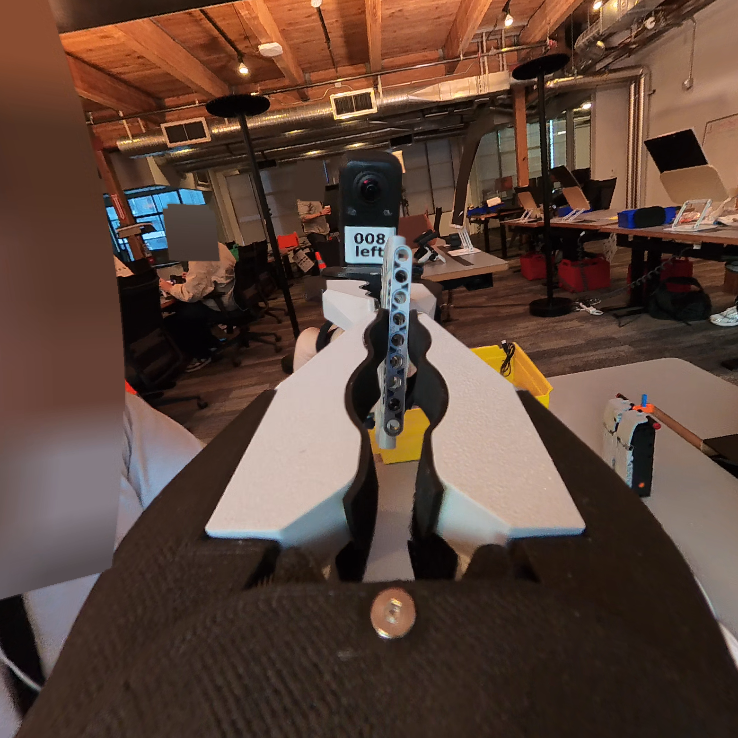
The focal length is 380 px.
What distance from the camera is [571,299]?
3.245 metres

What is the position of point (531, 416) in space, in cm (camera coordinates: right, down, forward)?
(3.7, 1.0, 8.4)

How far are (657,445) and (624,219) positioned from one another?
2601mm

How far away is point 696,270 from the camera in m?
3.581

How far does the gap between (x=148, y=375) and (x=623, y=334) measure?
3143mm

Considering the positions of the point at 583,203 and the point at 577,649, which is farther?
the point at 583,203

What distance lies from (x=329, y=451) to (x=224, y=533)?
0.91 inches

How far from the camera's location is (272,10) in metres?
4.256

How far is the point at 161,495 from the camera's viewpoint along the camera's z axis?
75mm

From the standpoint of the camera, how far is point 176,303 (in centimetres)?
335.9

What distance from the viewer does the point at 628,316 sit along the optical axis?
287.5cm

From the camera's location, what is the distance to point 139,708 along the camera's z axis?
0.047m

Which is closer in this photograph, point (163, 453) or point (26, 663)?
point (26, 663)

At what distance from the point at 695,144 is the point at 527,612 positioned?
2.638m

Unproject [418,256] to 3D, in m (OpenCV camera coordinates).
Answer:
(0.295, -0.650, 2.121)

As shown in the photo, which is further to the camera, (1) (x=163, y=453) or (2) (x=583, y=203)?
(2) (x=583, y=203)

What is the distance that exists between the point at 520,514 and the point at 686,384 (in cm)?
82.2

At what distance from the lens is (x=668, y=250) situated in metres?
2.149

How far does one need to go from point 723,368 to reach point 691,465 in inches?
82.94

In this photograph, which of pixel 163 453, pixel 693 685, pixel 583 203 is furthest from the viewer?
pixel 583 203

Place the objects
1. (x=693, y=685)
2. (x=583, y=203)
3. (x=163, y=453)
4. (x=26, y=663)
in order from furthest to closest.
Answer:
(x=583, y=203)
(x=163, y=453)
(x=26, y=663)
(x=693, y=685)

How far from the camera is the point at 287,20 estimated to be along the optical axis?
14.743 feet

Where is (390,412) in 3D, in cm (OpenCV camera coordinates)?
(0.9, 1.6, 14.7)
